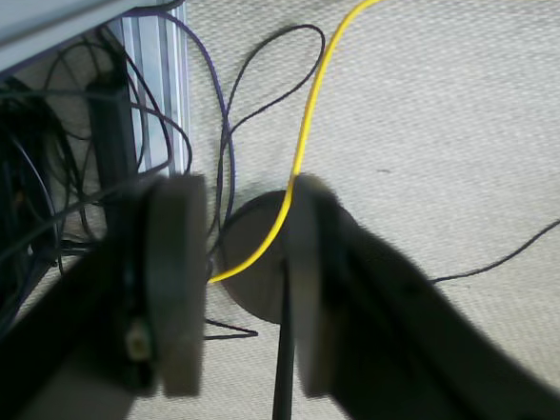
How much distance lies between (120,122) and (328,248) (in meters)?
0.596

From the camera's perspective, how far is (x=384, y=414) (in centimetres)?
7.9

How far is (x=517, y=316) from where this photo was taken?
79.3 cm

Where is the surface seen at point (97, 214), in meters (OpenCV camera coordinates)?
(-0.259, 0.007, 0.725)

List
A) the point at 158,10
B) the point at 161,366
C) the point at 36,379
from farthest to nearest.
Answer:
the point at 158,10 > the point at 161,366 > the point at 36,379

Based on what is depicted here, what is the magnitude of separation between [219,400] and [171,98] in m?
0.579

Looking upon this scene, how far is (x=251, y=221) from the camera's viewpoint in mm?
695

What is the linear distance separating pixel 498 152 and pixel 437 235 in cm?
13.4

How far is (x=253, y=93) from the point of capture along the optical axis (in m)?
0.651

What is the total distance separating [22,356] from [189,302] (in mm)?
30

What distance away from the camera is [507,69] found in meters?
0.629

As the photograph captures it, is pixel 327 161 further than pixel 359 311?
Yes

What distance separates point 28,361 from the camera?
6.5 cm

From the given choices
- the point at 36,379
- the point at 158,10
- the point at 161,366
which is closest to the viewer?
the point at 36,379

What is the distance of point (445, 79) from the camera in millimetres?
638

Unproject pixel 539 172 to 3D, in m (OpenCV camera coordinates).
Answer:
(0.326, -0.046, 0.686)

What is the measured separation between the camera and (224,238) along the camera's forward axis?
71.1 centimetres

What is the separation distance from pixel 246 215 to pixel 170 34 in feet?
0.798

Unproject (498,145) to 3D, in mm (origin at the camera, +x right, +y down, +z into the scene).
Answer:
(269, -79, 673)

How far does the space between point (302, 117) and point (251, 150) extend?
0.092 metres

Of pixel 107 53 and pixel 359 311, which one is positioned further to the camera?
pixel 107 53

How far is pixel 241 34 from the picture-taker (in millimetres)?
620

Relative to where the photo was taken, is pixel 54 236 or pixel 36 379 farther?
pixel 54 236
